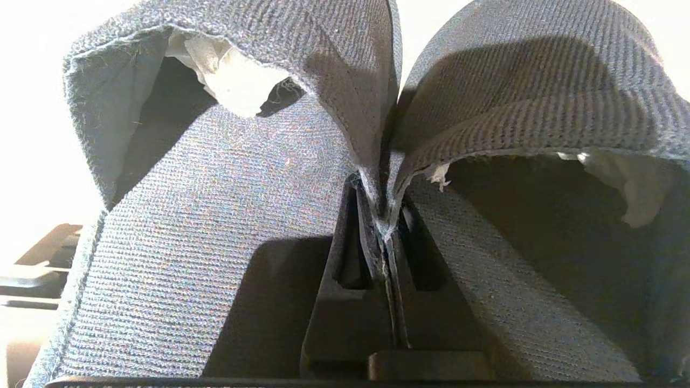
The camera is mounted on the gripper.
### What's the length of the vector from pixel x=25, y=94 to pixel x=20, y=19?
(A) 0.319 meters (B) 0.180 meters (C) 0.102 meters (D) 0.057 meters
C

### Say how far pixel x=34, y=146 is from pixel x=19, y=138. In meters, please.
0.023 meters.

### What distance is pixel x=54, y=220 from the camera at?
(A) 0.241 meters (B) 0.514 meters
B

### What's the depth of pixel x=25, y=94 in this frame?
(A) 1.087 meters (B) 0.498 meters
B

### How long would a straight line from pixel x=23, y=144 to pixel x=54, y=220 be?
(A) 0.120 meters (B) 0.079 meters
A

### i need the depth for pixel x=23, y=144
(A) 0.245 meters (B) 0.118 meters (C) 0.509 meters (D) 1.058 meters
C

